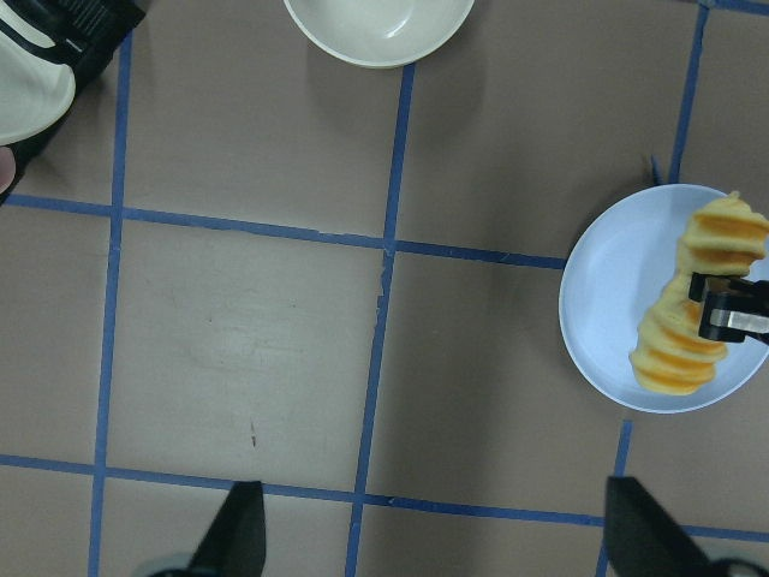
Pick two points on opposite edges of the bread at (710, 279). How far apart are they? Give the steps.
Physical size ≈ 14.3 cm
Opposite edges: (659, 391), (746, 203)
Size in the image = √((746 - 659)² + (391 - 203)²) = 207 px
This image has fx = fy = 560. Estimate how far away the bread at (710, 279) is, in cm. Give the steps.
Depth = focal length · physical size / size in the image = 560 · 14.3 / 207 = 38.7 cm
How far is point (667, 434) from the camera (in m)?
0.525
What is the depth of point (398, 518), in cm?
52.8
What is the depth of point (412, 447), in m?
0.520
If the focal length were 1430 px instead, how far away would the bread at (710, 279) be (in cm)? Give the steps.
Depth = focal length · physical size / size in the image = 1430 · 14.3 / 207 = 98.8 cm
